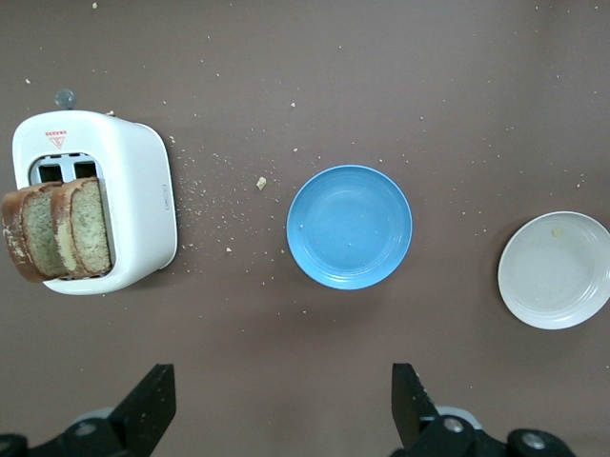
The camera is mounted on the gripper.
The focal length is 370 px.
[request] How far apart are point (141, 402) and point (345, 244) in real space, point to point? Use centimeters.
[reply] about 49.6 cm
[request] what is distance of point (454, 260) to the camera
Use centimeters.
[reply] about 61.3 cm
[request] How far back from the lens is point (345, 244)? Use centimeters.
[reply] about 60.2 cm
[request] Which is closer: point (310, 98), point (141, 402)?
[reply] point (141, 402)
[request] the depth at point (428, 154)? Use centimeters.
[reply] about 58.9 cm
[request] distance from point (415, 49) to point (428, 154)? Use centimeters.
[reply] about 16.3 cm
